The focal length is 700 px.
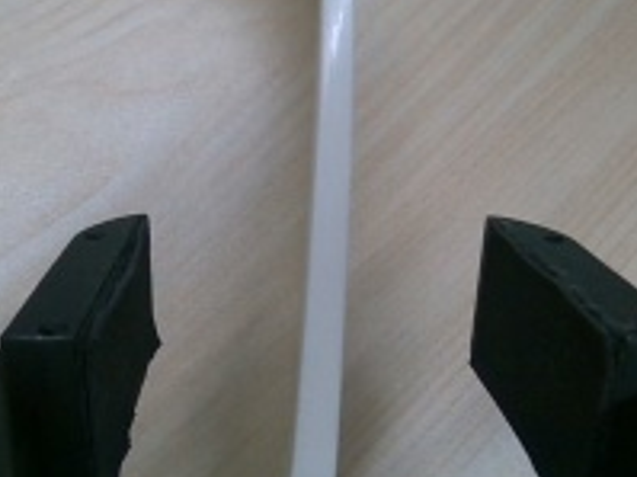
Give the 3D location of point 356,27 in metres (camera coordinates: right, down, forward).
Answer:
(0.008, -0.048, 0.161)

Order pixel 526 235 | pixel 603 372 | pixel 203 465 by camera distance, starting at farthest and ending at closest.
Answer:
pixel 203 465, pixel 526 235, pixel 603 372

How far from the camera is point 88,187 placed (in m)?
0.14

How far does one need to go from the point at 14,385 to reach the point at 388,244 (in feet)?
0.28

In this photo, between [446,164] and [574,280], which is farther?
[446,164]

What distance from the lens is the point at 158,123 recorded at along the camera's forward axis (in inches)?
5.63

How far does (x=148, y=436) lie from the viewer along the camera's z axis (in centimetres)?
12.1

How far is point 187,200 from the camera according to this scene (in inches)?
5.44

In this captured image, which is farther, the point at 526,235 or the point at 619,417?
the point at 526,235

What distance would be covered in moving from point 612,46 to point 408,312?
0.09 meters

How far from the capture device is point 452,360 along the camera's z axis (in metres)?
0.14

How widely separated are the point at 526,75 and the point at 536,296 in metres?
0.09

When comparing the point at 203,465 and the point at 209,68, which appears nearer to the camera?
the point at 203,465

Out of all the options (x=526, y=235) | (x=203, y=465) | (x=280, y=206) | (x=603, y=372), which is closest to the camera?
(x=603, y=372)

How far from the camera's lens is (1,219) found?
0.13 meters

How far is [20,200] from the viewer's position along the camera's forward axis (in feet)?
0.43

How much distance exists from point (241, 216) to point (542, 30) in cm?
8.7

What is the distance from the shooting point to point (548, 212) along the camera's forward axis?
152 millimetres

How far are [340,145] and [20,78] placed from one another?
81 millimetres

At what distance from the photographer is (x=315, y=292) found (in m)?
0.10

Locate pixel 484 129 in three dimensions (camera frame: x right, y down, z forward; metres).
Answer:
(0.036, -0.024, 0.156)

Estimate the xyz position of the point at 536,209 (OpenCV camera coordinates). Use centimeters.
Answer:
(4.6, -0.6, 15.1)

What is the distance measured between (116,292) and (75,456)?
0.76 inches
